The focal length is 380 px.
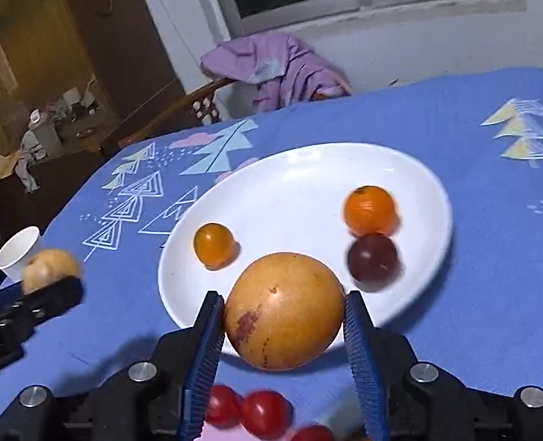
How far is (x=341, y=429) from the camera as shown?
20.8 cm

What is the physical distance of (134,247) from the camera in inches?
17.64

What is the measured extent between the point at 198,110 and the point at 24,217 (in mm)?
1014

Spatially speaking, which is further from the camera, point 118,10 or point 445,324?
point 118,10

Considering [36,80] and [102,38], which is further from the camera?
[36,80]

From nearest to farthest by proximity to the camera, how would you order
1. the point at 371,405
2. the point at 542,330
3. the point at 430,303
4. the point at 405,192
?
the point at 371,405 → the point at 542,330 → the point at 430,303 → the point at 405,192

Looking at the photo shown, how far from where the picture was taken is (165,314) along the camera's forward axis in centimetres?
33.9

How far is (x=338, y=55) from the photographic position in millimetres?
1284

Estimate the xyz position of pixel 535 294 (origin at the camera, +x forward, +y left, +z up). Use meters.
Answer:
(0.224, -0.194, -0.057)

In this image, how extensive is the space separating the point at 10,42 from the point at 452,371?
1734 millimetres

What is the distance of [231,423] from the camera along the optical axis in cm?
22.4

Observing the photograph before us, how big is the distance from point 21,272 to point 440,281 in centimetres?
43.2

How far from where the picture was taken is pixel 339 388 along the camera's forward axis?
0.761 ft

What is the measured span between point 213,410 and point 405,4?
4.593ft

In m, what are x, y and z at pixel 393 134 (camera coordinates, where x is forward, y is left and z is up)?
(0.439, -0.151, 0.105)

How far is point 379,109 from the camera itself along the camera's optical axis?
49.5 cm

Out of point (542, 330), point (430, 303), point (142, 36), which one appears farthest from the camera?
point (142, 36)

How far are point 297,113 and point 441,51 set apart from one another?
0.914 meters

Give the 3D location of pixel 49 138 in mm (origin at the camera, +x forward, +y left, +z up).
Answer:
(1243, 859, 304)

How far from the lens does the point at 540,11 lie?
90.1 cm

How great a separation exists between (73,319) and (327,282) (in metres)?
0.367

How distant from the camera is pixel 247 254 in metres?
0.356

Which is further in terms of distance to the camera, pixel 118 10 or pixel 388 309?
pixel 118 10
